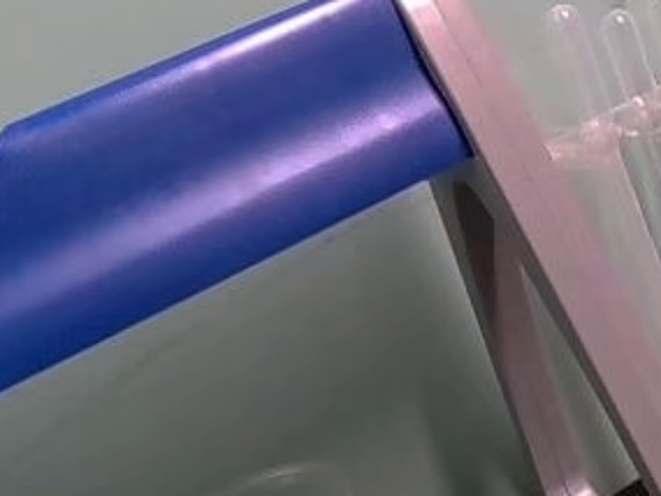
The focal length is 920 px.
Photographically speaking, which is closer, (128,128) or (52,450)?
(128,128)

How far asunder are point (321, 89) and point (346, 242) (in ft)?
0.491

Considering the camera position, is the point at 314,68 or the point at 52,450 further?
the point at 52,450

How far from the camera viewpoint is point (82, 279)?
0.905 feet

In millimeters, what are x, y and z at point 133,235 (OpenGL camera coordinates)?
(-56, 4, -279)

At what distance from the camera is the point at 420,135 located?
0.976ft

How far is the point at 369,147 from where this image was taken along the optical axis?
0.964 feet

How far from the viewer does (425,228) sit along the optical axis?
44.2 centimetres

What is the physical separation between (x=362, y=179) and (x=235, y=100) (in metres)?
0.046

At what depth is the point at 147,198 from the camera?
0.281m

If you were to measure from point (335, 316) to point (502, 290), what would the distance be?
3.25 inches

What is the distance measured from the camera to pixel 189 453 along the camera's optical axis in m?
0.435

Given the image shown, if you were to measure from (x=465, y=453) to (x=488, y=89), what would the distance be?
0.234 meters

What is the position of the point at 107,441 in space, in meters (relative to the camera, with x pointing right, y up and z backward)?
(-0.094, -0.084, -0.423)

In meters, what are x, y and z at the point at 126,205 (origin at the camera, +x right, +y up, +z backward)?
(-0.058, 0.013, -0.279)

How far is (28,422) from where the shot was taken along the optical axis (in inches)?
16.14

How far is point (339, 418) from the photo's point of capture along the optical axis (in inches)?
17.63

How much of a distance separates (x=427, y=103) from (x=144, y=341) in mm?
186

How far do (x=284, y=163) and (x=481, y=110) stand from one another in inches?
2.59

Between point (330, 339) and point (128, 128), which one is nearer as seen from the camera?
point (128, 128)

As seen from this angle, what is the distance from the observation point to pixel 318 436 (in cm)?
44.7
